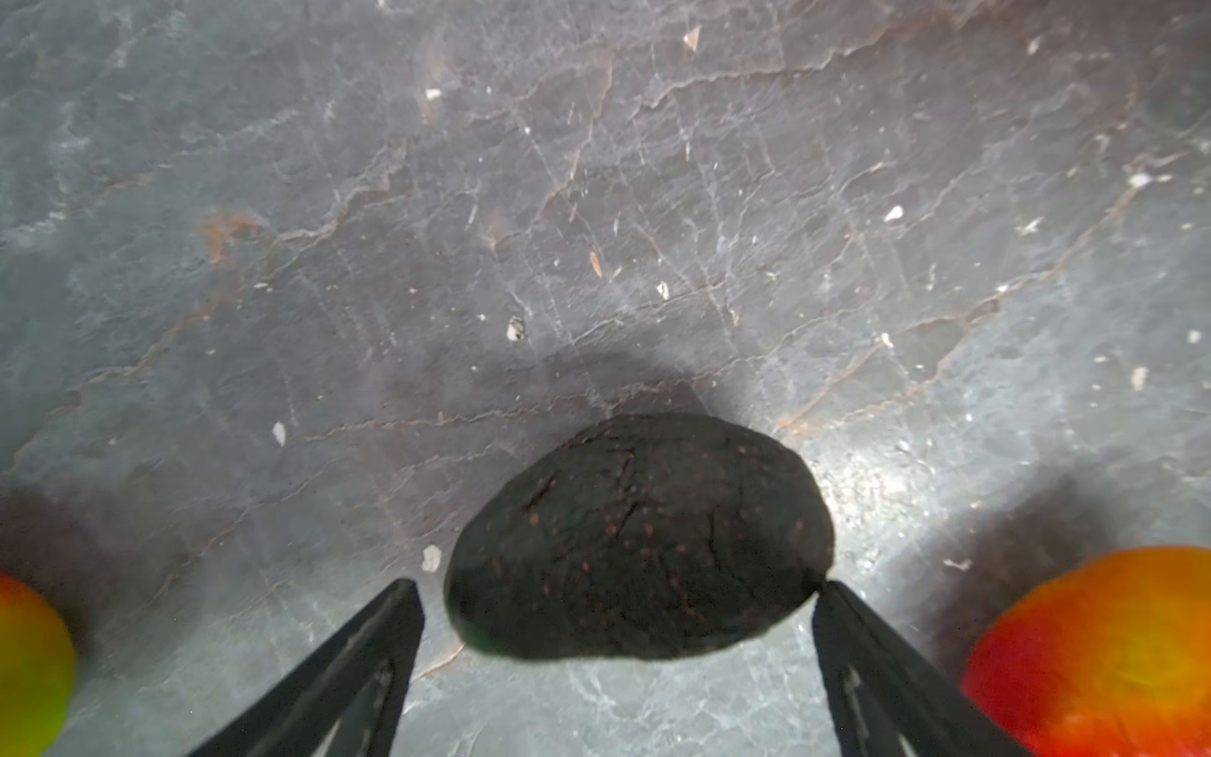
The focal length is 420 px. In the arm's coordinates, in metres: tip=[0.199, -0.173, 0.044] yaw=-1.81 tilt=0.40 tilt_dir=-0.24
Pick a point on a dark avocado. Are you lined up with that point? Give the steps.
Dark avocado: pixel (639, 537)
Where the gripper would land: (606, 613)
Offset right in the picture ≈ 0.007 m
Offset up in the picture ≈ 0.019 m
Picture right, in the arm's axes = (cos(yaw), sin(yaw)) = (cos(-1.81), sin(-1.81)) = (-0.237, -0.972)
Picture up, in the arm's axes = (-sin(yaw), cos(yaw)) = (0.972, -0.237)
Move = offset right × picture right + offset up × picture up = 0.007 × (-0.237, -0.972) + 0.019 × (0.972, -0.237) = (0.017, -0.011) m
Goal = tip + move = (0.199, -0.173) + (0.017, -0.011) = (0.216, -0.184) m
Distance to move = √(0.017² + (-0.011)²) = 0.02025 m
Lined up (within 0.02 m)? 0.02025 ≥ 0.02, so no
